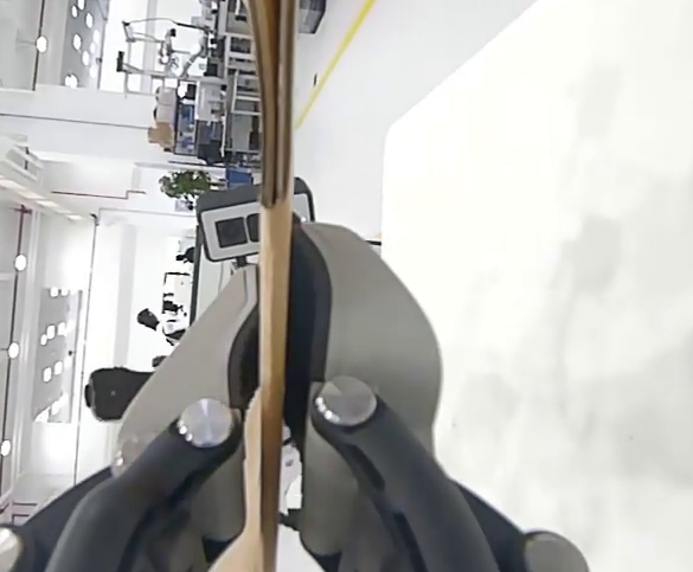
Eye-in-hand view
Could you tell me how far apart the point at [427, 64] and the point at [541, 20] really are (cm)? Roughly is fine. Just the number.
=> 194
Could you tell me how far apart the point at [642, 12] and the point at [46, 42] really are (cm)? Roughly is fine. Just the number.
=> 728
Could you tell me how far apart the point at [33, 243] and the point at [31, 396] really are (cm)? Roughly is fine. Just the number.
=> 188
Depth estimate for the point at [427, 64], please. Use cm. Roughly is fine. Just the number.
=> 222
If I'm looking through this camera, how far away is the point at [642, 12] (cm)? Roughly is fine. Just the number.
=> 32
Is the point at [541, 20] at a shallower depth than the point at [273, 355]?
=> No.
What's the depth to the point at [31, 396] (cm)? Roughly is fine. Just the number.
=> 651
Estimate the camera's range to the point at [46, 42]. Use cm. Roughly is fine. Just the number.
=> 601
